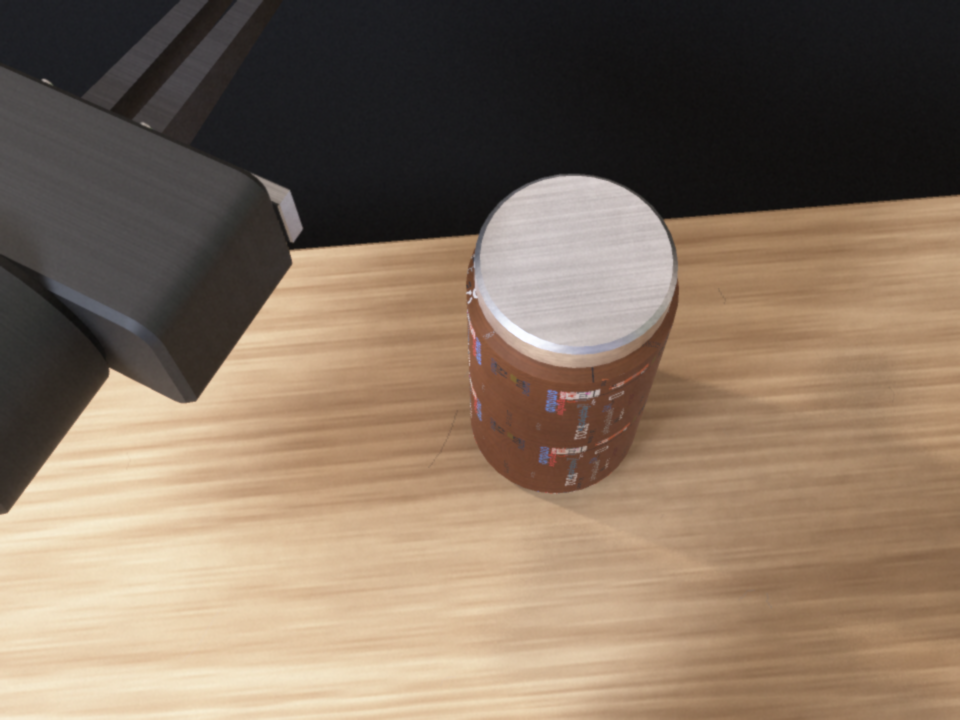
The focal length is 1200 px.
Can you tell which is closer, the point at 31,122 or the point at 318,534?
the point at 31,122

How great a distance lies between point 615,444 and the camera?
1.594 ft

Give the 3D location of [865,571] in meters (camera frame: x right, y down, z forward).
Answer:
(0.165, 0.091, 0.515)

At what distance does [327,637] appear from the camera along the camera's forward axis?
505 millimetres

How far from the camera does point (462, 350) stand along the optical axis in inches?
21.93

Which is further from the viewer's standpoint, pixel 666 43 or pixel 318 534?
pixel 666 43

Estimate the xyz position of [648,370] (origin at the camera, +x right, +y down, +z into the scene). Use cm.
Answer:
(6.0, 0.4, 42.7)

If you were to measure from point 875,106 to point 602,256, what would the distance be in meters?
0.455

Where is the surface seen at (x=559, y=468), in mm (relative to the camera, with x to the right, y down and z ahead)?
(32, 44, 491)

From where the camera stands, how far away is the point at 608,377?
0.407m

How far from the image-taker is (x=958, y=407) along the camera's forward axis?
0.545 m

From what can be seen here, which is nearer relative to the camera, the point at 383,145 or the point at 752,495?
the point at 752,495

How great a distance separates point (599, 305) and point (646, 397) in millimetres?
85

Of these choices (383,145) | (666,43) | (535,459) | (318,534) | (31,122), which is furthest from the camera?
(383,145)

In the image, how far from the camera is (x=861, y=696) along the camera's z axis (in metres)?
0.495

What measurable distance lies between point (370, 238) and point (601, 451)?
43.7cm

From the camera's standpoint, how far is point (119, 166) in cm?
31.3

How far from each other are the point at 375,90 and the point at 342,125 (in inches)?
1.60

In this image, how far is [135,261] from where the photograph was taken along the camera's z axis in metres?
0.299

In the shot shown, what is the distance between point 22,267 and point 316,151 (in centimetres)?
48.3

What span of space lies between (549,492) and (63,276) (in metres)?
0.272

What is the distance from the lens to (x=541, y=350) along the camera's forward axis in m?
0.394

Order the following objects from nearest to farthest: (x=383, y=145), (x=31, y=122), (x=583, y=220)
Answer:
(x=31, y=122) < (x=583, y=220) < (x=383, y=145)
